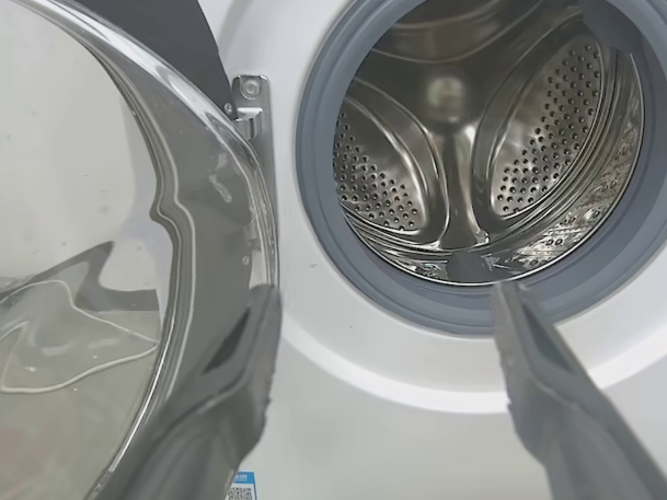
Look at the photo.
the surface at (295, 462) range from camera: 0.578 metres
the surface at (405, 150) range from camera: 0.827 metres
the surface at (666, 51) range from camera: 0.391 metres
